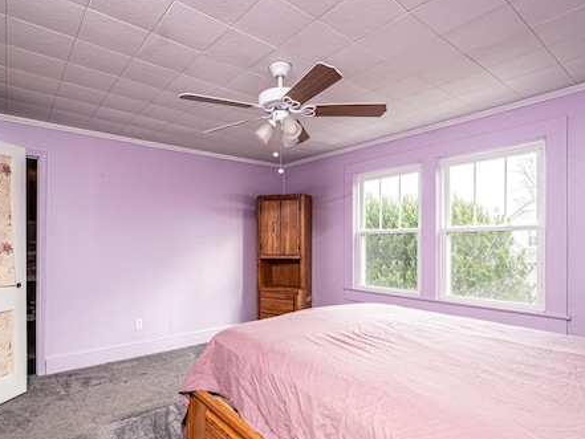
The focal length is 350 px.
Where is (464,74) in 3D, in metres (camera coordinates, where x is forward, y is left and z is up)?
(2.77, -1.25, 1.05)

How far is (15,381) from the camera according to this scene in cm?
269

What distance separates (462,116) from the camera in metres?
3.64

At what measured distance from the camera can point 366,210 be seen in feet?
14.9

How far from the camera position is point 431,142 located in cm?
390

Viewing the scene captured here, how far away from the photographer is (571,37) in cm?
234

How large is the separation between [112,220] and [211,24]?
2635 mm

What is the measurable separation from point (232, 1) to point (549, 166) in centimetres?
285

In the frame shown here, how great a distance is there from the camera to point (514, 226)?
11.0 ft

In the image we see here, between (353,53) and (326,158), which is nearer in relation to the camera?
(353,53)

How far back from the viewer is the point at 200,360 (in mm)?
1989

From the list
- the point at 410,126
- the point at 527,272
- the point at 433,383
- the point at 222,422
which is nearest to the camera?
the point at 433,383

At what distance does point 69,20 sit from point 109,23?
213 mm

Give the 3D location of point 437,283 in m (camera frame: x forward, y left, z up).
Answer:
(3.75, -1.49, -0.68)

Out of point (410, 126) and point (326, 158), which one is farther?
point (326, 158)

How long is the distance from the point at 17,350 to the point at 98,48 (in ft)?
8.53

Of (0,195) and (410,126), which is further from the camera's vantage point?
(410,126)

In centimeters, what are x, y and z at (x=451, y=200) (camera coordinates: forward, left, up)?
(381, -163, 18)

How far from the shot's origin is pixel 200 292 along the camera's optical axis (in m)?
4.50

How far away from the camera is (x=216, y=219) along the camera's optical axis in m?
4.73

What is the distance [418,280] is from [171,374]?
2.81 meters

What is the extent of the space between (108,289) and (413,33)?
145 inches

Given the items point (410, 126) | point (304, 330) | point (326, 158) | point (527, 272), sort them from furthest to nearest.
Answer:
1. point (326, 158)
2. point (410, 126)
3. point (527, 272)
4. point (304, 330)
